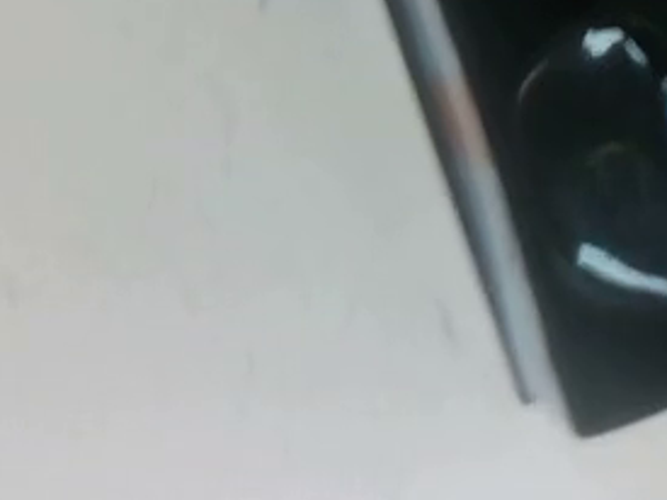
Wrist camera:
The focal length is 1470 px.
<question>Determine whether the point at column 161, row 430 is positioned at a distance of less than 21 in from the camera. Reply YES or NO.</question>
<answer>YES</answer>
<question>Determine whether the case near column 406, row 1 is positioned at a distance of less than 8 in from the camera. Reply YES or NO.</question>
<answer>NO</answer>
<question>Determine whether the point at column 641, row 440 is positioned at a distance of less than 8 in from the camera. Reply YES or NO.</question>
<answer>NO</answer>
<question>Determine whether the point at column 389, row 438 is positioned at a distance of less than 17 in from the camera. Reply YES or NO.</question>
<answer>YES</answer>
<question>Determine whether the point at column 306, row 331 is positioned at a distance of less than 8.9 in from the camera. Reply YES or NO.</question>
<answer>NO</answer>
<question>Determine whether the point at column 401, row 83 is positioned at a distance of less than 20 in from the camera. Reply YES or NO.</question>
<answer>YES</answer>
